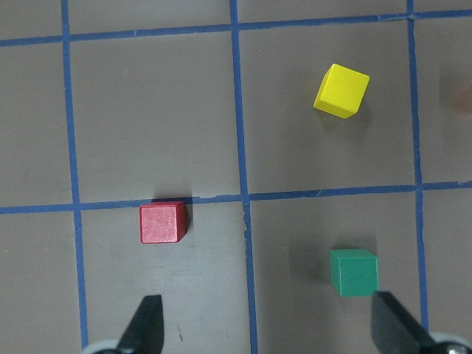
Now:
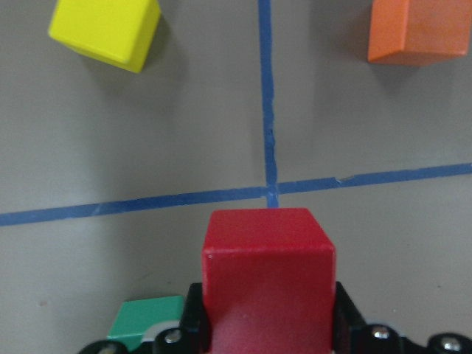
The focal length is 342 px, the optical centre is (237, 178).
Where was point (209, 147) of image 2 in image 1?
[382, 161]
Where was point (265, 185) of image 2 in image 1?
[414, 184]
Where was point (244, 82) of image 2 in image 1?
[403, 125]
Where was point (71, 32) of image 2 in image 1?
[333, 100]
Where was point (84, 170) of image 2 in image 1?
[313, 171]
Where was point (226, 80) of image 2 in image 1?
[392, 123]
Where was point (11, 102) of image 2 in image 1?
[279, 134]
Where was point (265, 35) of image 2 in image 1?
[415, 100]
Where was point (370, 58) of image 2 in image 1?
out of view
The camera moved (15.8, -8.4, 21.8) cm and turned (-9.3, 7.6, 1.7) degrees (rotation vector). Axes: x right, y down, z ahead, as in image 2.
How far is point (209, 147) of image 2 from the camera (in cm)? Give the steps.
In image 1: (382, 161)
Lens distortion: small
With the camera's turn undone = (382, 161) rotated by (9.3, -7.6, -1.7) degrees = (332, 103)
Disparity in x = 332 - 209 = 123 px
Pixels from centre = 332 - 237 = 95 px
Depth = (focal length * move right - pixels from centre * move ahead) / disparity = (342 * 15.8 - 95 * 21.8) / 123 = (5403.6 - 2071) / 123 = 3332.6 / 123 = 27.1 cm
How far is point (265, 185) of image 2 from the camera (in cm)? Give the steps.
In image 1: (414, 184)
Lens distortion: small
With the camera's turn undone = (414, 184) rotated by (9.3, -7.6, -1.7) degrees = (361, 125)
Disparity in x = 361 - 265 = 96 px
Pixels from centre = 361 - 237 = 124 px
Depth = (focal length * move right - pixels from centre * move ahead) / disparity = (342 * 15.8 - 124 * 21.8) / 96 = (5403.6 - 2703.2) / 96 = 2700.4 / 96 = 28.1 cm
